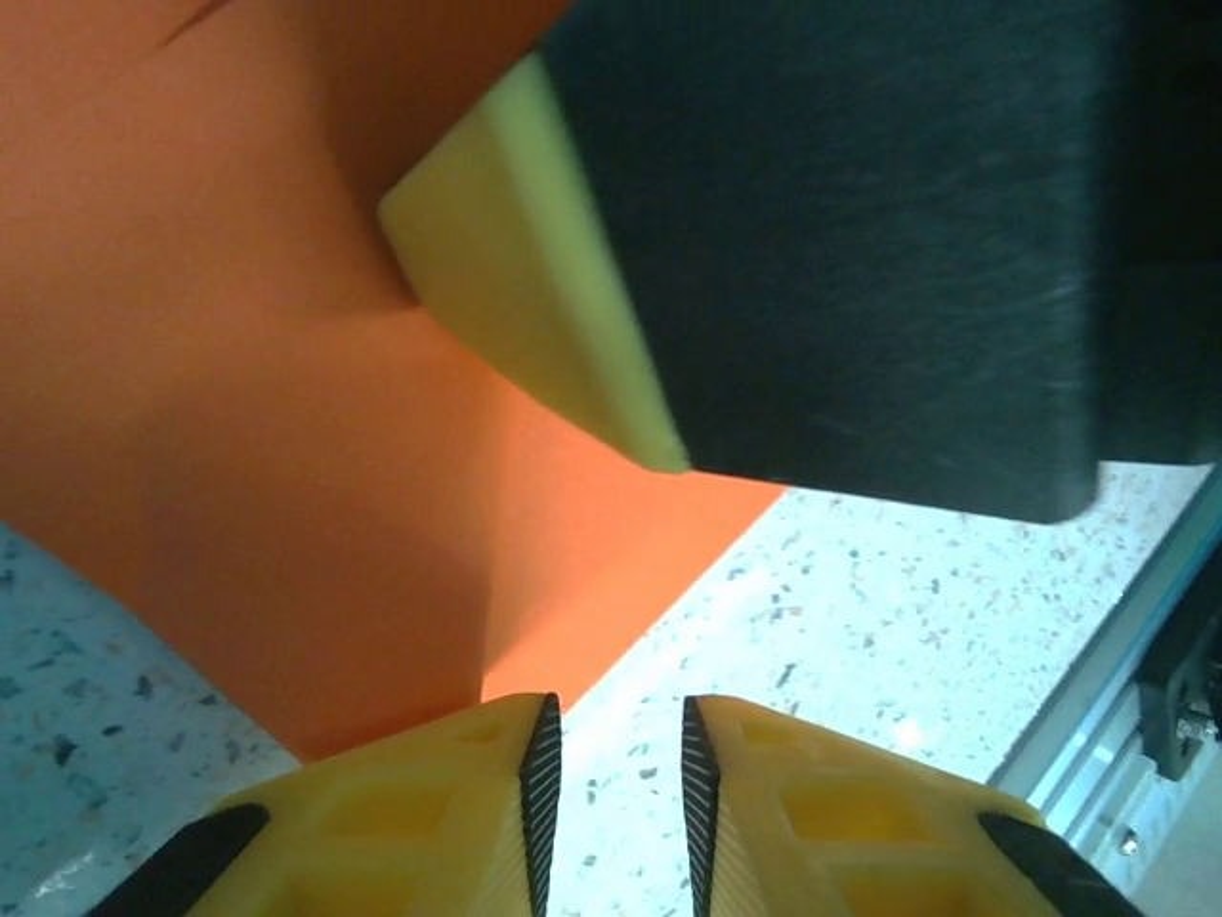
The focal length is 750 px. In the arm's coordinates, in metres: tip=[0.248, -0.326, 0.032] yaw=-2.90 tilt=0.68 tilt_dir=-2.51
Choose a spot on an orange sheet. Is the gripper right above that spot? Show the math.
Orange sheet: at (249, 440)
Spot straight below the gripper: (540, 665)
Error right in the image ≈ -0.036 m
Error up in the image ≈ 0.039 m
Image right, in the arm's axes = (cos(yaw), sin(yaw)) = (cos(-2.90), sin(-2.90)) = (-0.971, -0.239)
Image up, in the arm's axes = (-sin(yaw), cos(yaw)) = (0.239, -0.971)
Move = error right * image right + error up * image up = -0.036 * (-0.971, -0.239) + 0.039 * (0.239, -0.971) = (0.044, -0.029) m
Goal = tip + move = (0.248, -0.326) + (0.044, -0.029) = (0.292, -0.355) m
Length of the move = sqrt(0.044^2 + (-0.029)^2) = 0.053 m
Lined up (within 0.02 m)? 0.053 >= 0.02, so no
